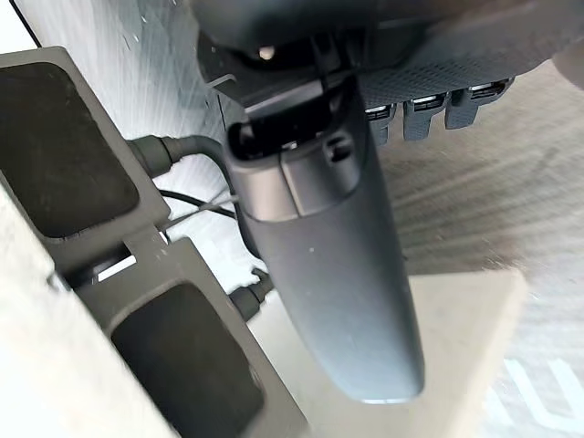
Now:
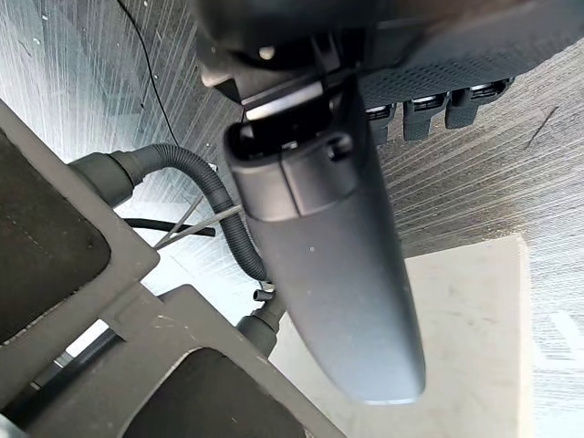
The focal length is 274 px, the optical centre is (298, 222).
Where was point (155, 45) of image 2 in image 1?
hidden
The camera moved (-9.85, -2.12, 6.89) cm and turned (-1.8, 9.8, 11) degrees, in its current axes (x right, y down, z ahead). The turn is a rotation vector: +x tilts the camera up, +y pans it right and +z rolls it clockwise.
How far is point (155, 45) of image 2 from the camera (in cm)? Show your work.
Match in image 1: hidden, so can't triangulate
Depth: about 64.8 cm
